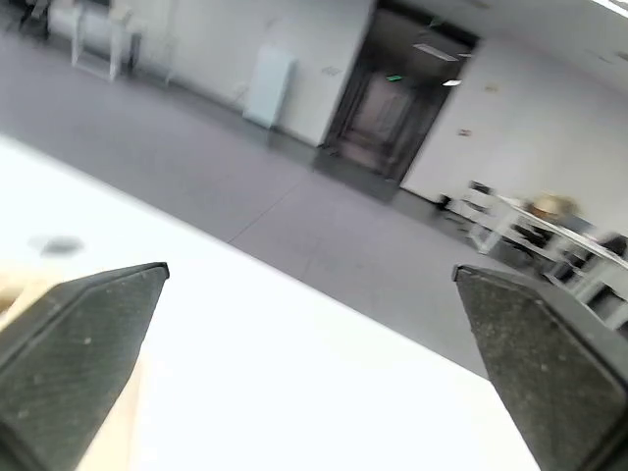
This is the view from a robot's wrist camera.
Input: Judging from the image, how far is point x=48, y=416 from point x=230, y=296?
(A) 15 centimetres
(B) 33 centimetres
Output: B
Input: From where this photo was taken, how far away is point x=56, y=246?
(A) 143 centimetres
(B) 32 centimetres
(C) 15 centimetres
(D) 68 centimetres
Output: B
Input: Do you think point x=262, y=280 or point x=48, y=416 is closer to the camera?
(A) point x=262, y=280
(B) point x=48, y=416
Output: B
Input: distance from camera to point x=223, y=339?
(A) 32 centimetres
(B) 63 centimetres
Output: A
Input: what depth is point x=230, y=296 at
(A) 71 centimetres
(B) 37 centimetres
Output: B
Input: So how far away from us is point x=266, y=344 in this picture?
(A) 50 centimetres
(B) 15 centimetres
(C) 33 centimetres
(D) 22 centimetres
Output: C
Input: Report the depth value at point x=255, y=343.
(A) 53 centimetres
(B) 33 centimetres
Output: B
